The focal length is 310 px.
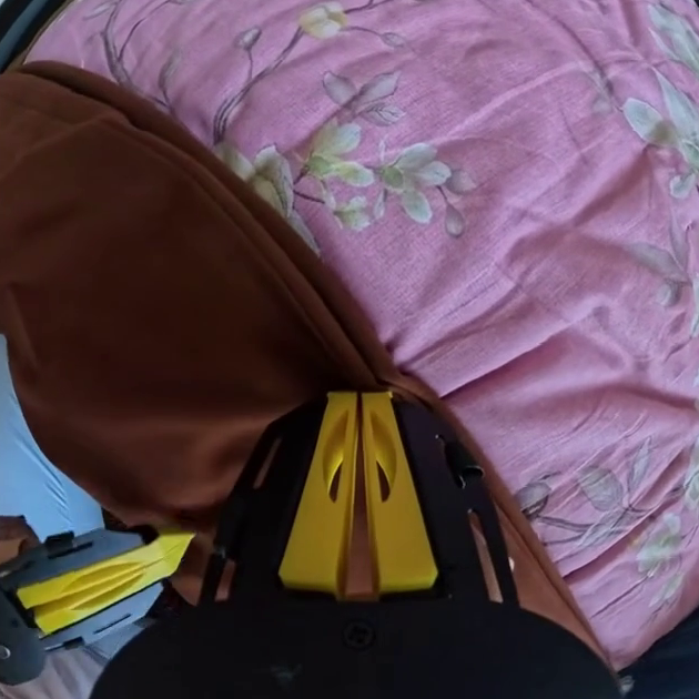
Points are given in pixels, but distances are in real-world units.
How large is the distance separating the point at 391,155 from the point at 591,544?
333mm

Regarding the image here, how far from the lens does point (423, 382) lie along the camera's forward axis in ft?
0.565

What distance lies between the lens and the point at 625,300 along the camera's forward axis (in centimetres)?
15.6

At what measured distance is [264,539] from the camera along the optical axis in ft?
0.201

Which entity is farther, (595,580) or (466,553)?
(595,580)

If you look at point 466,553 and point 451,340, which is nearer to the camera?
point 466,553

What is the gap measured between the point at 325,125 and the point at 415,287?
0.342 feet

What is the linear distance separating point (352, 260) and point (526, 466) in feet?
0.571

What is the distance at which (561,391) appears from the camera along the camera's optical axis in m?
0.171

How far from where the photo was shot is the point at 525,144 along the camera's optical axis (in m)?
0.145

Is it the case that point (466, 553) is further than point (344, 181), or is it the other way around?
point (344, 181)

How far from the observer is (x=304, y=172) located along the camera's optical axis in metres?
0.155

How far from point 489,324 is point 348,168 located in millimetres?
116

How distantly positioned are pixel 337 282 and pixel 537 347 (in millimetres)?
124

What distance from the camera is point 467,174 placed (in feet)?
0.494

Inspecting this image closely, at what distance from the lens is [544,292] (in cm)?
16.0

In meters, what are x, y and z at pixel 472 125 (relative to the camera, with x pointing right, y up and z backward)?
(0.068, 0.130, -0.145)

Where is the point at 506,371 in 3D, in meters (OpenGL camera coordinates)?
(0.094, -0.011, -0.171)

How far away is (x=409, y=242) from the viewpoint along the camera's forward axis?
6.21 inches

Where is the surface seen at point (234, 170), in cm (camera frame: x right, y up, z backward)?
(-6.5, 10.4, -15.6)

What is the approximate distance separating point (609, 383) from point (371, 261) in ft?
0.595
